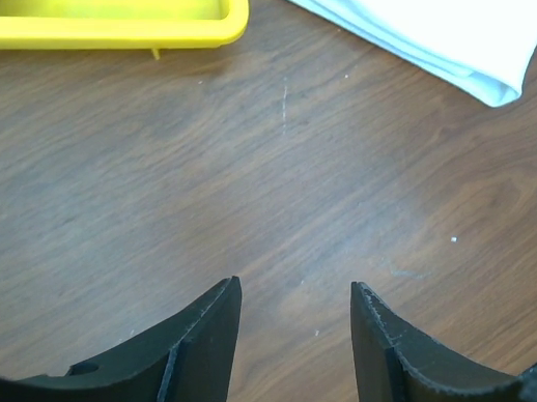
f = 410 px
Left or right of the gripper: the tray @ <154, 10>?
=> left
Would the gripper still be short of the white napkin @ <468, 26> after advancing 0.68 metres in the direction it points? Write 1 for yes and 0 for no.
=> 0
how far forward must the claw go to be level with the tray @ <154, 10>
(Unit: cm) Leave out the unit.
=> 23.6
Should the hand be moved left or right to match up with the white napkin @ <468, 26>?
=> right
